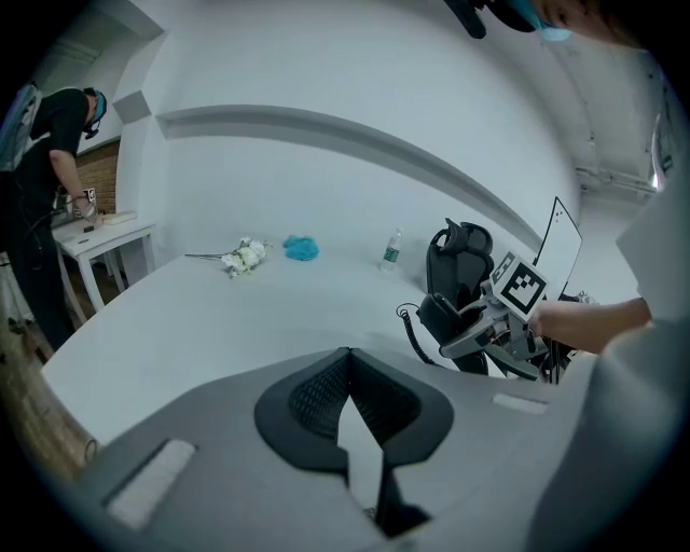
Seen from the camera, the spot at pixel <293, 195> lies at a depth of 35.2 inches.
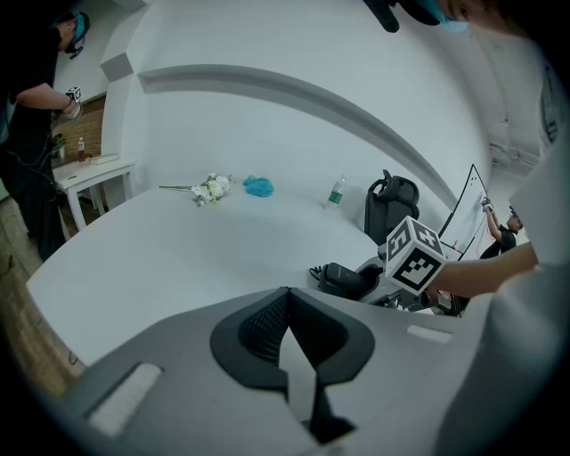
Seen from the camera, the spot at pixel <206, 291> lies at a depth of 7.3 inches.
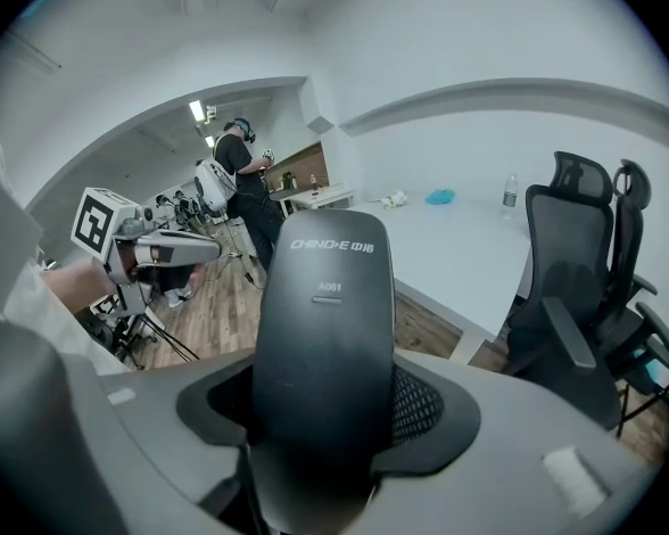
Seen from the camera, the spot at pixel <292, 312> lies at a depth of 3.2 inches.
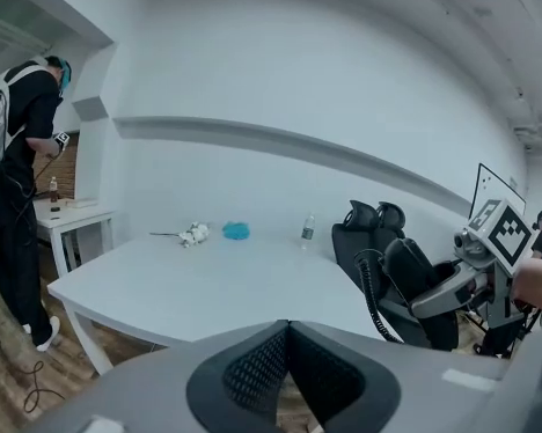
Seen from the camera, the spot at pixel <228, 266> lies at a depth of 25.1 inches.
